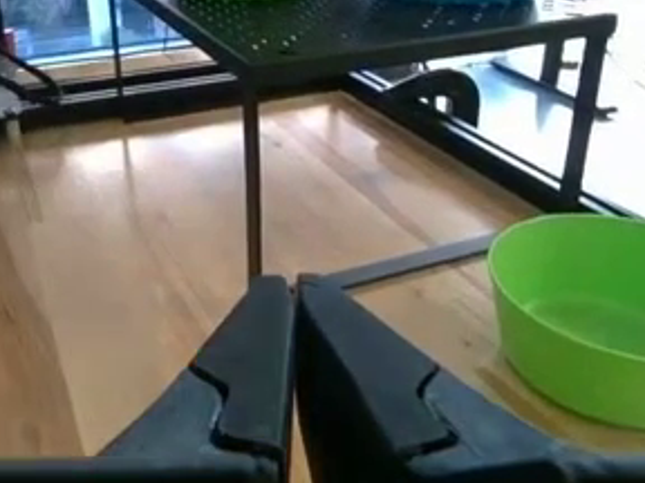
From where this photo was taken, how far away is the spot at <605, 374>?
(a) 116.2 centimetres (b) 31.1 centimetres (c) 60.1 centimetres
b
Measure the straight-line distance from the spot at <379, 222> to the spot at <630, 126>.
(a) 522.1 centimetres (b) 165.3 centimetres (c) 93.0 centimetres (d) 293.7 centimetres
d
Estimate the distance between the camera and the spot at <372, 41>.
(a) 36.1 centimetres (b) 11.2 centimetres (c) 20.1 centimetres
a
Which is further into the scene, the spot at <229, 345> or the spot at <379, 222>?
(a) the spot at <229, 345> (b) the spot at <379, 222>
b
